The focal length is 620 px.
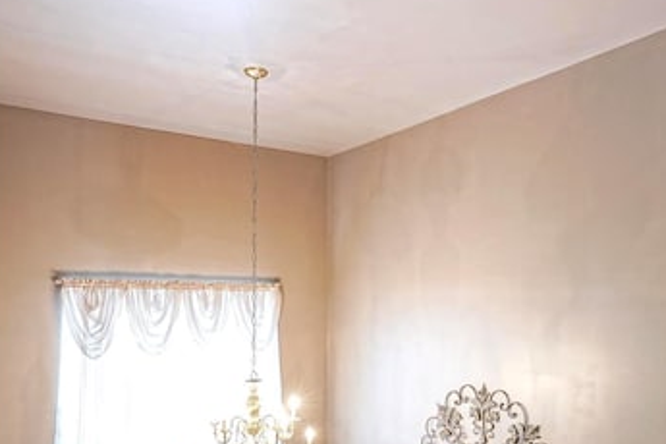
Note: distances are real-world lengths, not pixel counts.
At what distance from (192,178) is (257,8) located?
2.12 meters

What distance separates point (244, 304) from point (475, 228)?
195cm

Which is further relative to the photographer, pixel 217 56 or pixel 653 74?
pixel 217 56

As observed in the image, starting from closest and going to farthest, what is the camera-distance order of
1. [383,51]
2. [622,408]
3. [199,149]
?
[622,408] < [383,51] < [199,149]

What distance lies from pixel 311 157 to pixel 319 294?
1.13 meters

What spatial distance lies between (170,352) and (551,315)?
105 inches

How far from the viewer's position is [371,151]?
475cm

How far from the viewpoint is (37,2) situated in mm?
2871

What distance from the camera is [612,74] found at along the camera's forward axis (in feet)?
9.56

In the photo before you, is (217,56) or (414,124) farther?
(414,124)

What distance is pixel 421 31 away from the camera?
2.92 m

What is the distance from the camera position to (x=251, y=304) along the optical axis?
15.7 feet

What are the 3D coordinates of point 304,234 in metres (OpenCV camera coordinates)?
(-0.21, 0.12, 5.11)

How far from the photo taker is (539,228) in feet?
10.6

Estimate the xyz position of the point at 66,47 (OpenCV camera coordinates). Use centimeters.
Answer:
(-127, -83, 333)

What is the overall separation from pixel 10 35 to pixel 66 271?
5.29 feet

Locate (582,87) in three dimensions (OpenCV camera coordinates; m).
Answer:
(1.27, -0.67, 3.08)

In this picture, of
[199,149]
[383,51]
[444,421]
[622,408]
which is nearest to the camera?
[622,408]

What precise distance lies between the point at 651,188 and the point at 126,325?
3.39 m

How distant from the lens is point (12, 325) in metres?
4.12

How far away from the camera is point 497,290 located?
349 centimetres

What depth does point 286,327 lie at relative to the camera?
4960mm

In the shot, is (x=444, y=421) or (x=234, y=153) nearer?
(x=444, y=421)
